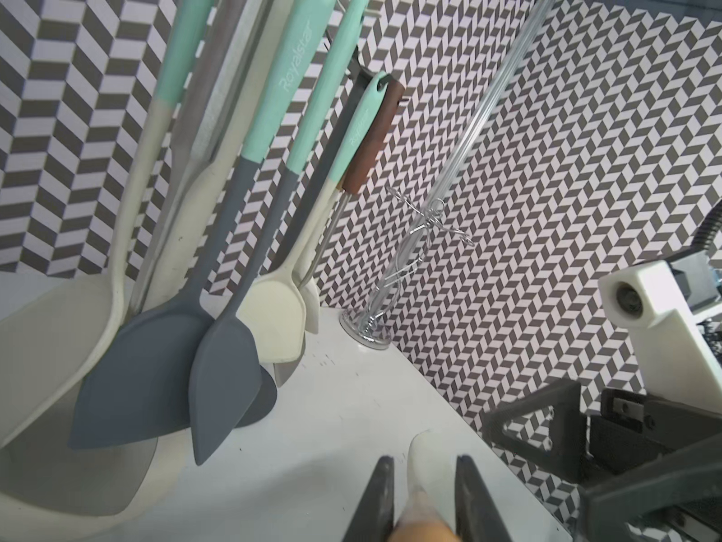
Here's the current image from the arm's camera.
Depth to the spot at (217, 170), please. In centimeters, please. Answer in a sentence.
Seen from the camera, the spot at (217, 170) lies at a depth of 20.9 cm.
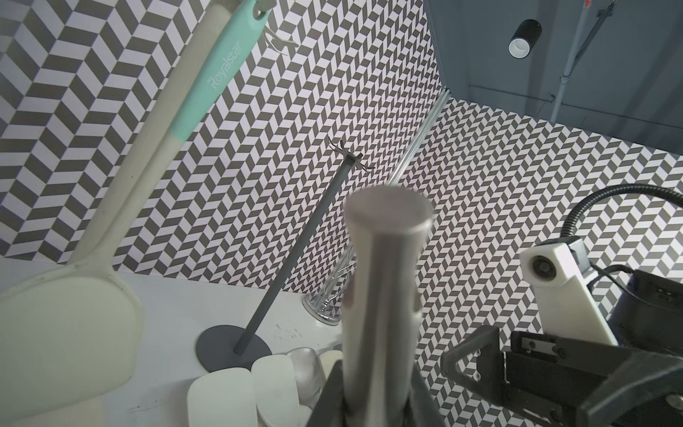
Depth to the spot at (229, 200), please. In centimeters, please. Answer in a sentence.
Seen from the camera, the spot at (229, 200) lies at a depth of 55.1 cm.
